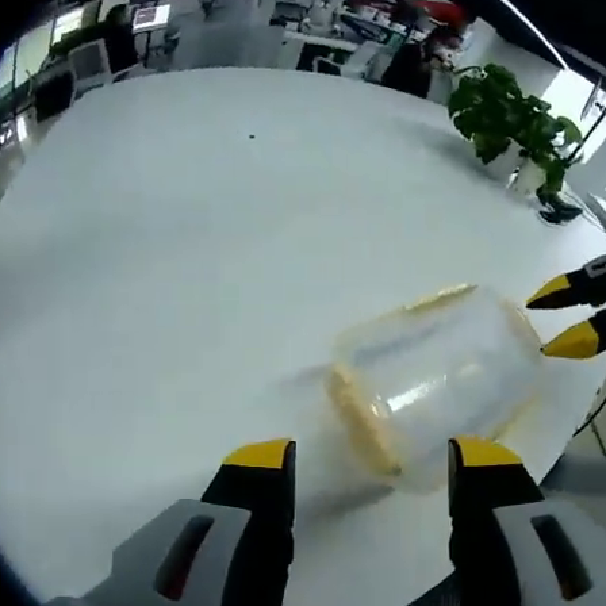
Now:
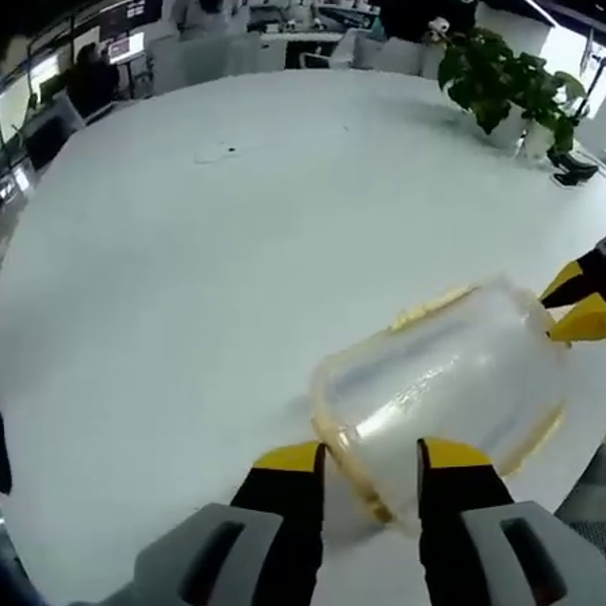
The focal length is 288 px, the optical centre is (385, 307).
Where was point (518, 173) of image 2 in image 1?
[508, 205]
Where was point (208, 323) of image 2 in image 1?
[219, 292]
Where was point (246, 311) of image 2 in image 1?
[257, 287]
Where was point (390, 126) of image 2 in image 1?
[397, 143]
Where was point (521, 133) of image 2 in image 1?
[515, 168]
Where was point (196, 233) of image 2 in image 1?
[213, 207]
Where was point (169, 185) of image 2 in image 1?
[187, 157]
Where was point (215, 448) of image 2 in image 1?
[214, 411]
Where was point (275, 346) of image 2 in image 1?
[282, 322]
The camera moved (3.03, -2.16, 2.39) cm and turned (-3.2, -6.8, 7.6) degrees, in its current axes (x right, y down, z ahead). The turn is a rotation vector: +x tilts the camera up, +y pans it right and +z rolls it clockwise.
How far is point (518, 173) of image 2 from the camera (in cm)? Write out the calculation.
Same point in image 1: (508, 205)
Lens distortion: too large to triangulate
Estimated depth ≈ 51.7 cm
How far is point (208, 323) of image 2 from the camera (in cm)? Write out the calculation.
Same point in image 1: (219, 292)
Lens distortion: too large to triangulate
Estimated depth ≈ 20.5 cm
